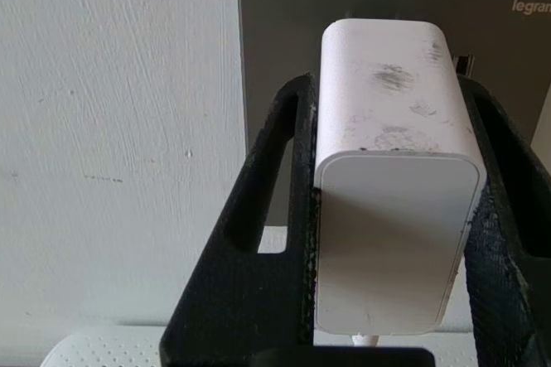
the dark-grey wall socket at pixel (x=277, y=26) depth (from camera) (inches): 5.3
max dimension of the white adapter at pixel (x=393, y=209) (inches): 2.8
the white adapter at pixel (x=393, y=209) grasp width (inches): 1.2
